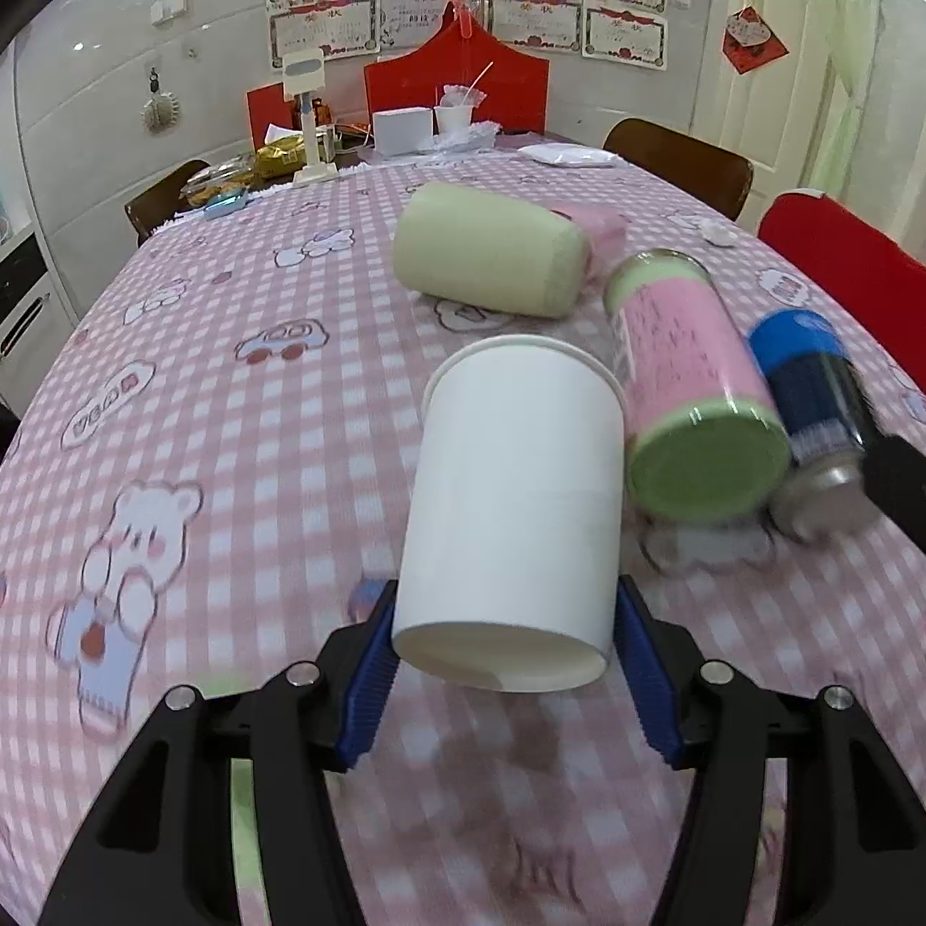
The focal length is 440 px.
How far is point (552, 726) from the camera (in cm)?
12.9
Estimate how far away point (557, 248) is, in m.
0.21
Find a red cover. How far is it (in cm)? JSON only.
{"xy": [813, 223], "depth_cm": 46.5}
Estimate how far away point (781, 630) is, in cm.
14.9
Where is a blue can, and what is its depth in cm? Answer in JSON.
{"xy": [825, 409], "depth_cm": 14.4}
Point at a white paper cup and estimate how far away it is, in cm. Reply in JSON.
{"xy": [508, 570], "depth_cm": 8.7}
